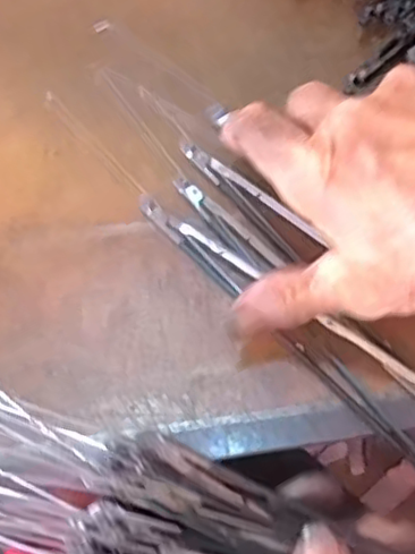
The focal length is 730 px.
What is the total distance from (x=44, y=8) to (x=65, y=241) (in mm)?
132

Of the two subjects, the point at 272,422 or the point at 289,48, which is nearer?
the point at 272,422

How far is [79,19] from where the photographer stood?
1.224 ft

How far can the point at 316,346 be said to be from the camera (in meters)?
0.294

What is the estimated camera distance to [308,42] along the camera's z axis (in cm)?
35.8

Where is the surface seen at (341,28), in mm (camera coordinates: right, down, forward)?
(67, -123, 360)

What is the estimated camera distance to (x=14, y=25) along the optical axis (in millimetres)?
378

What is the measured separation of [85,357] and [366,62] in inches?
7.47

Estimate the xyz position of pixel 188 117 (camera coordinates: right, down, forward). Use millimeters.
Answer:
(-8, -73, 342)

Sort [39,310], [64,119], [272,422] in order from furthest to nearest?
[64,119] → [39,310] → [272,422]

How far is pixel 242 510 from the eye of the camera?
255 mm

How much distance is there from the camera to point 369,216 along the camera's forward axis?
23.4cm

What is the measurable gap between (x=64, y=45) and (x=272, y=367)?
0.191 m

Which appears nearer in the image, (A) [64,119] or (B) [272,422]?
(B) [272,422]

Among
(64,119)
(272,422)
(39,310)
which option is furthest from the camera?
(64,119)

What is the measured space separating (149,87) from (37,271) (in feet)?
0.336

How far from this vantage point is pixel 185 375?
297 millimetres

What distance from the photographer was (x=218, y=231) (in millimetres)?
317

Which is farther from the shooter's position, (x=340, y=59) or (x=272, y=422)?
(x=340, y=59)

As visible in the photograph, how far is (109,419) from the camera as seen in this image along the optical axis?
0.289 m

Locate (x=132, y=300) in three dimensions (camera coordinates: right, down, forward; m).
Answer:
(-0.031, 0.010, 0.314)

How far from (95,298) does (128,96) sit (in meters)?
0.101
